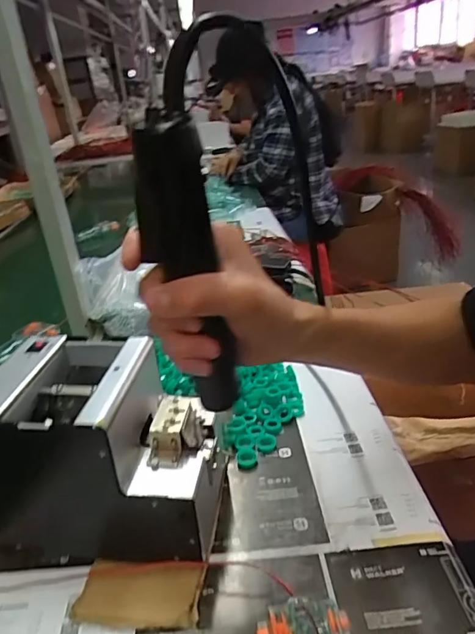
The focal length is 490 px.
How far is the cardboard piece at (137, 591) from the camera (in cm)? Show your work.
Edges: (74, 602), (198, 603)
Actual size across the line of sight: about 9.6 cm
Apparent size = sqrt((198 - 74)^2 + (603 - 602)^2) = 124 px
Depth = focal length * actual size / apparent size = 490 * 9.6 / 124 = 37.9 cm
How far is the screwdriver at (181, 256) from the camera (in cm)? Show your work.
Edges: (156, 109), (210, 410)
Actual size across the line of sight: about 19.4 cm
Apparent size = sqrt((210 - 156)^2 + (410 - 109)^2) = 306 px
Depth = focal length * actual size / apparent size = 490 * 19.4 / 306 = 31.1 cm
